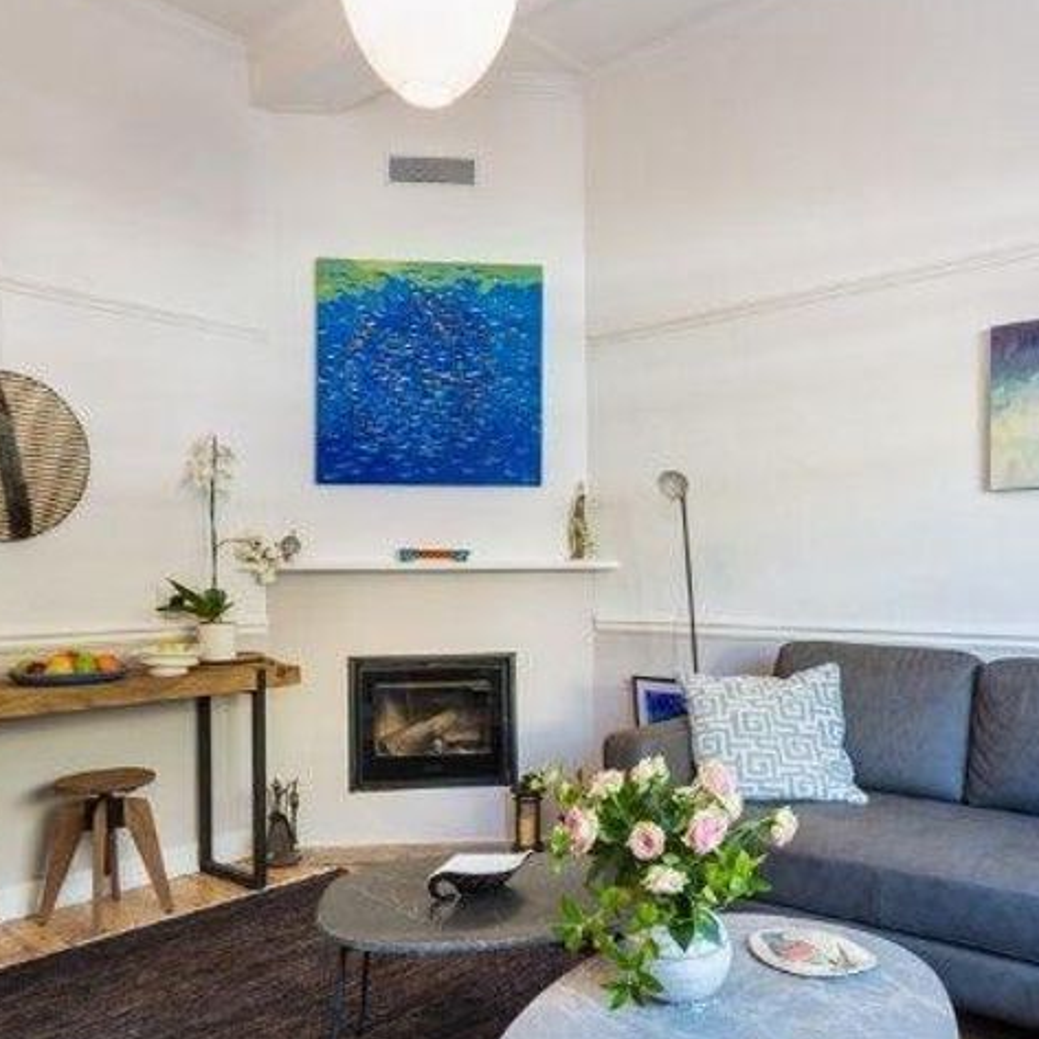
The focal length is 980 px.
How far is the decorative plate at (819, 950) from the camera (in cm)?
198.5
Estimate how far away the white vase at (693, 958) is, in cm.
177.9
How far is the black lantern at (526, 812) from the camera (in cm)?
421.1
